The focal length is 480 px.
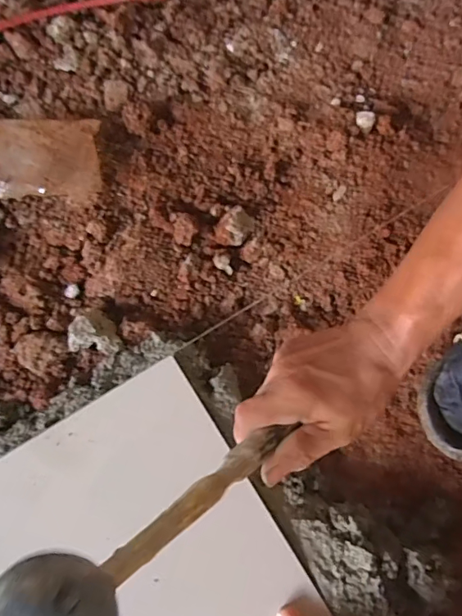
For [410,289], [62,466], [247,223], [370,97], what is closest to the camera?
[410,289]

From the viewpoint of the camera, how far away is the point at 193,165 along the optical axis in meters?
0.570

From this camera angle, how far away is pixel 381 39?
0.632 m

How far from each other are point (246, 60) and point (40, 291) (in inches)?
15.68

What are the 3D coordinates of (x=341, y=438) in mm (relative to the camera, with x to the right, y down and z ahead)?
(71, 85, 312)

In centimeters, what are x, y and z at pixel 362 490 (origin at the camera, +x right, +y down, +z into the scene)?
(12.4, 17.2, 45.7)

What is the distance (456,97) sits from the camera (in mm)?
604

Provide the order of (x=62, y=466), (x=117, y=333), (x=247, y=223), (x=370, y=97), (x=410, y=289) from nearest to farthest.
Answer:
1. (x=410, y=289)
2. (x=62, y=466)
3. (x=117, y=333)
4. (x=247, y=223)
5. (x=370, y=97)

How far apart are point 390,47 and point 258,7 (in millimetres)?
189

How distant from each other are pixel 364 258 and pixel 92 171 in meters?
0.322

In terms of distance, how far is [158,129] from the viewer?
588mm

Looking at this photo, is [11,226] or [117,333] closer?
[117,333]

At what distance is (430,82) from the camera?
0.618 m

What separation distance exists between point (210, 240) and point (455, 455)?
1.061 ft

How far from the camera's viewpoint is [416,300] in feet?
1.010

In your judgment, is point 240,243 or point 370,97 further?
point 370,97

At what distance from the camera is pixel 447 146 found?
0.586m

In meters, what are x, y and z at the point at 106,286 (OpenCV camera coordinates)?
(-0.136, -0.024, 0.519)

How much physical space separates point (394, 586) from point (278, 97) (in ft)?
1.783

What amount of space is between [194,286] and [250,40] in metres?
0.356

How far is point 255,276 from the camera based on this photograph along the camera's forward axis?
0.535 meters

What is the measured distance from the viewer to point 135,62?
0.608 meters

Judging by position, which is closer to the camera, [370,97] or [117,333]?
[117,333]
